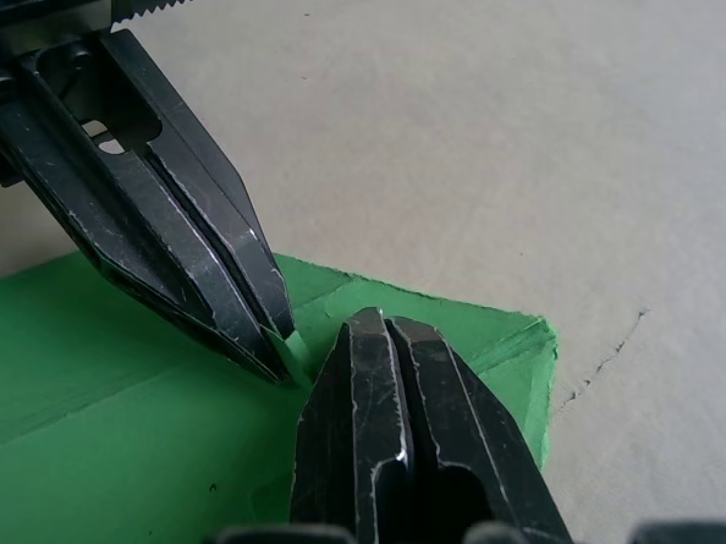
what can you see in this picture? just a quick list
black gripper fingers, a flat creased sheet, a pale cracked surface
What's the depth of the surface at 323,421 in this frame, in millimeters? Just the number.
65
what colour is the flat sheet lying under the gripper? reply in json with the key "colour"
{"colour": "green"}
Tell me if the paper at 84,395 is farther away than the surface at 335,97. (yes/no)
no
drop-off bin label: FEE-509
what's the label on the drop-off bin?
the drop-off bin's label is FEE-509.
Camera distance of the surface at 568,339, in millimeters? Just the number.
108
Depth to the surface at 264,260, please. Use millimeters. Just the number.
94
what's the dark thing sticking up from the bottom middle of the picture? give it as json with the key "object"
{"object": "gripper finger"}
